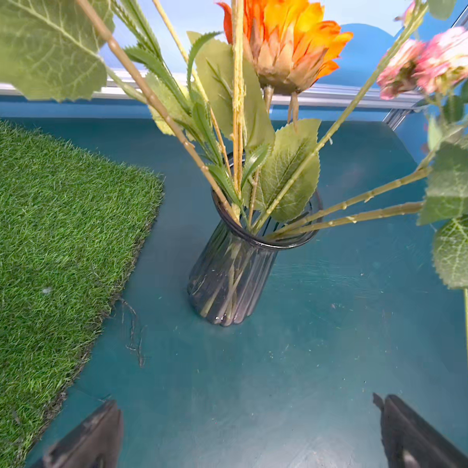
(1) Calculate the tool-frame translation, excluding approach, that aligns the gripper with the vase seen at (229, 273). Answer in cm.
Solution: left by 2.1 centimeters, down by 5.4 centimeters
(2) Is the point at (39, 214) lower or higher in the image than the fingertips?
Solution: higher
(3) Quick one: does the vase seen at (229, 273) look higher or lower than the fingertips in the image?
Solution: higher
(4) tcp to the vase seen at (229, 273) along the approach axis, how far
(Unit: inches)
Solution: 6.8 inches
